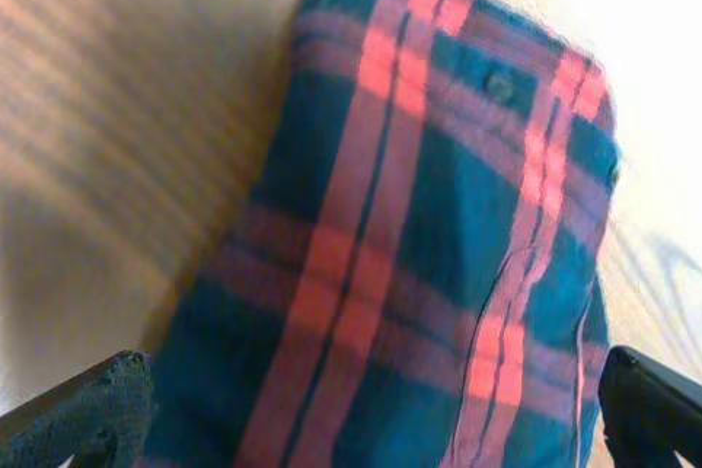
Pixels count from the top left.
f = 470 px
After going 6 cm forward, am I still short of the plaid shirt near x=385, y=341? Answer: no
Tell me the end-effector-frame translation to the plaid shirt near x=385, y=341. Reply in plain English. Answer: The TCP reaches the plaid shirt near x=385, y=341 after a tool-frame translation of 0.7 cm to the right, 3.3 cm down and 4.7 cm forward.
